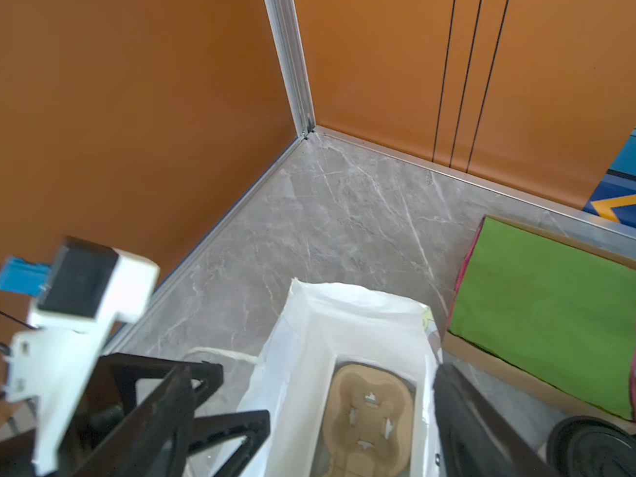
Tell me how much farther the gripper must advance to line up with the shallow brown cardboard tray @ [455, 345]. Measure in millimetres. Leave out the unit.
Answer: 250
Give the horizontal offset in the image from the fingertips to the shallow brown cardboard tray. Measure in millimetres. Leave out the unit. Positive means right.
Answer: 189
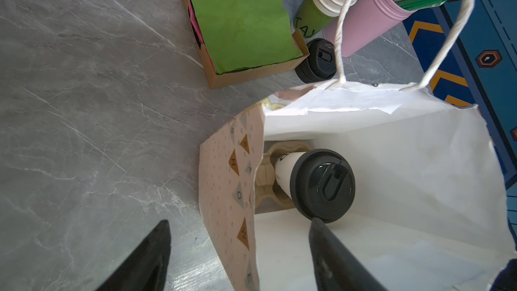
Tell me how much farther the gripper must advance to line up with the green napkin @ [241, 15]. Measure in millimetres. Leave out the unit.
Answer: 372
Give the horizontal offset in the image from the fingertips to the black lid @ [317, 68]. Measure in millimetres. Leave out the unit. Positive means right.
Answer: 160
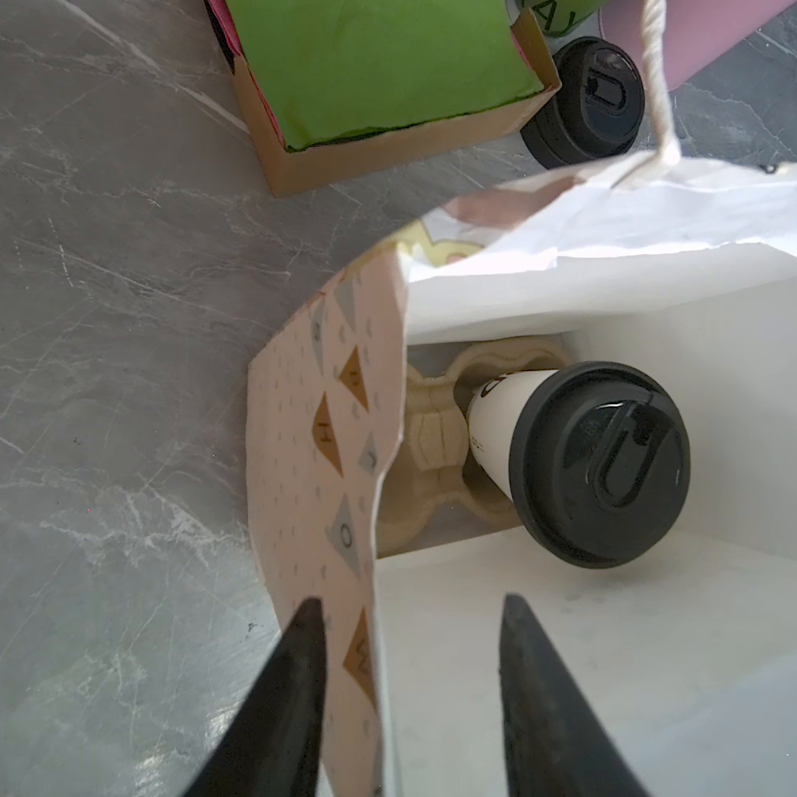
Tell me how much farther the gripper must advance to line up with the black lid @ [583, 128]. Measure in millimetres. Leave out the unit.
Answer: 346
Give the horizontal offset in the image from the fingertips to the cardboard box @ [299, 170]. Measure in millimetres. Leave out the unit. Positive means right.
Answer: -71
